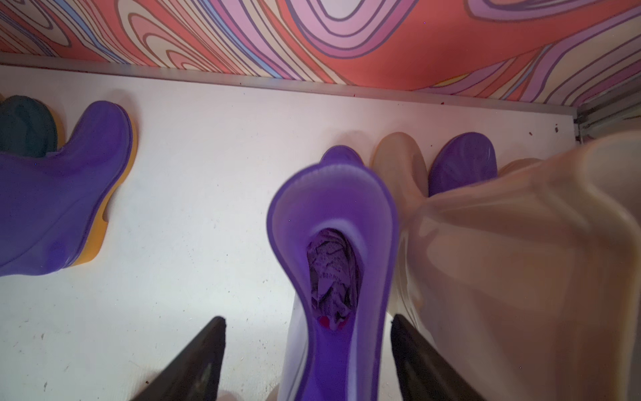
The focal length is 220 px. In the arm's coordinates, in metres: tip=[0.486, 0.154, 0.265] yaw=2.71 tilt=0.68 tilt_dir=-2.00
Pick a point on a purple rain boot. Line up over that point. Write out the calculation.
Purple rain boot: pixel (56, 189)
Where the gripper would land: (310, 274)
Gap right in the picture ≈ -0.324 m
Gap up in the picture ≈ 0.101 m
Picture right, in the arm's axes = (cos(yaw), sin(yaw)) = (cos(2.71), sin(2.71)) = (-0.908, 0.418)
Picture up, in the arm's axes = (-sin(yaw), cos(yaw)) = (-0.418, -0.908)
Move = gap right × picture right + gap up × picture up = -0.324 × (-0.908, 0.418) + 0.101 × (-0.418, -0.908) = (0.252, -0.227) m
Target = tip + move = (0.486, 0.154) + (0.252, -0.227) = (0.738, -0.073) m
Distance to move = √(0.252² + (-0.227)²) = 0.339 m
Lined up already (within 0.02 m)? 0.339 ≥ 0.02, so no
